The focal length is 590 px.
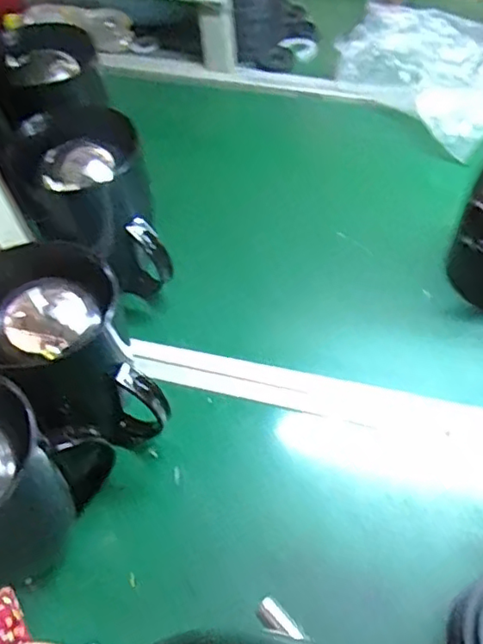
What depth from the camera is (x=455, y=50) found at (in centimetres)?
89.3

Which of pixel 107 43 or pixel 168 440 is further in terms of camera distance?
pixel 107 43

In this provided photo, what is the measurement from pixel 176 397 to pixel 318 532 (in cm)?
19.9

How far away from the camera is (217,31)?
36.76 inches

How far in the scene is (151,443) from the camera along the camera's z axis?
1.945 feet

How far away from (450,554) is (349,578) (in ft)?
0.301

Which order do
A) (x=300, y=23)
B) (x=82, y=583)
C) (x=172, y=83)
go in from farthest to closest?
1. (x=300, y=23)
2. (x=172, y=83)
3. (x=82, y=583)

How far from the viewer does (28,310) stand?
49.2 cm

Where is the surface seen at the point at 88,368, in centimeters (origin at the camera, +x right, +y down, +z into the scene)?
(-13.0, 4.0, 51.3)

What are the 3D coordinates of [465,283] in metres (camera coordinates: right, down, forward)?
(0.258, -0.044, 0.663)

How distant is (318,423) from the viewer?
0.599m

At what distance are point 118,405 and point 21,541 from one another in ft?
0.471

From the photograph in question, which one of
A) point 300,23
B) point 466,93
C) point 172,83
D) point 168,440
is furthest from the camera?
point 300,23

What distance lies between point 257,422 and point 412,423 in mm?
158

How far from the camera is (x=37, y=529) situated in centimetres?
52.2

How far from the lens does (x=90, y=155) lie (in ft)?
2.034

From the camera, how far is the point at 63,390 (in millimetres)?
524

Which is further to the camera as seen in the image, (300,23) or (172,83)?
(300,23)

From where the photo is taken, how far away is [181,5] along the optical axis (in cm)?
92.5

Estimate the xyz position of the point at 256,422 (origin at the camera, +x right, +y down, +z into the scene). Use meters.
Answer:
(0.016, 0.105, 0.612)

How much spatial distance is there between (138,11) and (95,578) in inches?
33.78

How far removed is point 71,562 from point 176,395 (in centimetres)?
18.4

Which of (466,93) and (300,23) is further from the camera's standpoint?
(300,23)
